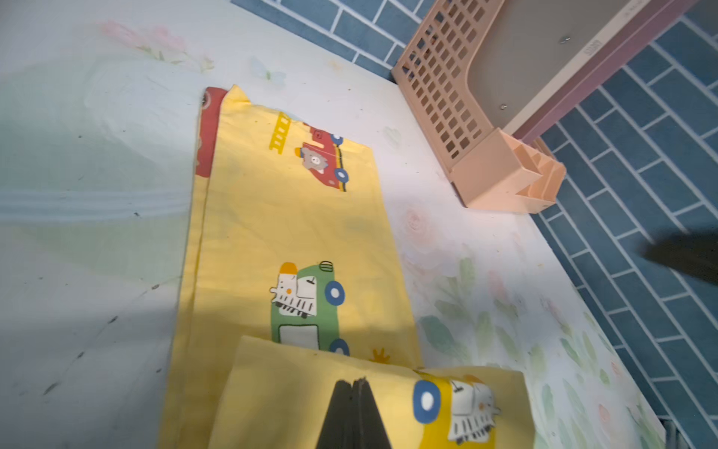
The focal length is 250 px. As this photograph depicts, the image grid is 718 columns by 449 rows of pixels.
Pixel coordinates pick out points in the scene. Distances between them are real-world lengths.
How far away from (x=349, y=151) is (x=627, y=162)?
1.956 ft

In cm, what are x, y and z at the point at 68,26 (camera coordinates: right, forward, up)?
(-20.6, 18.3, 14.4)

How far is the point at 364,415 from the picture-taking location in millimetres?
73

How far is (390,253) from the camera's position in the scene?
0.248m

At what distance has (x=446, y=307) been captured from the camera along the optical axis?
263mm

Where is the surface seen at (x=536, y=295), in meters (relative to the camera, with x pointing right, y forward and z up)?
(0.289, 0.393, -0.088)

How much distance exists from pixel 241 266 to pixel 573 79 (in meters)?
0.447

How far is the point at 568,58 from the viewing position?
0.987ft

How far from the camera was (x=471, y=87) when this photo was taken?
0.396 metres

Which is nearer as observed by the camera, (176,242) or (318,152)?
(176,242)

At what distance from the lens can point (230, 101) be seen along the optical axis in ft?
0.746

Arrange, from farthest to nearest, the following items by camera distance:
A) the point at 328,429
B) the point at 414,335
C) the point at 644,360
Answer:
the point at 644,360, the point at 414,335, the point at 328,429

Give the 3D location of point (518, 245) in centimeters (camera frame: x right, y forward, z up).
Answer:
(29.4, 44.4, -1.6)

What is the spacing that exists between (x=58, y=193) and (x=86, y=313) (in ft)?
0.218

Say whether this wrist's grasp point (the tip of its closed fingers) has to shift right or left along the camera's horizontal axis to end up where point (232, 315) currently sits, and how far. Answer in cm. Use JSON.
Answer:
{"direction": "left", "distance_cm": 7.2}

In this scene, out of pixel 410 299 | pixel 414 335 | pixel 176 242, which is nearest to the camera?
pixel 176 242

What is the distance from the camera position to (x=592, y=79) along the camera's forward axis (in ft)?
1.093

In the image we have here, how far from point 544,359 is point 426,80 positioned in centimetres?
43.5

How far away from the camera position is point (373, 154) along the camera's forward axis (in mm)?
319

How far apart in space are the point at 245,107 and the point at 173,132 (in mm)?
71

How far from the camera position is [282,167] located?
22.7cm

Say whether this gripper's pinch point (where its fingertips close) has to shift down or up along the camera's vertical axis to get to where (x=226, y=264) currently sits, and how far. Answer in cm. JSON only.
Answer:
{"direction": "up", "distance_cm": 3.3}

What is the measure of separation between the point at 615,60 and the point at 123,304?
0.542 m

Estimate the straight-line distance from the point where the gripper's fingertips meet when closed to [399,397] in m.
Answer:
0.045

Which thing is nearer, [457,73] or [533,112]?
[533,112]

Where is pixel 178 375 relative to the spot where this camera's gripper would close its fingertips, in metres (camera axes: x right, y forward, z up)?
(-0.089, 0.033, -0.016)
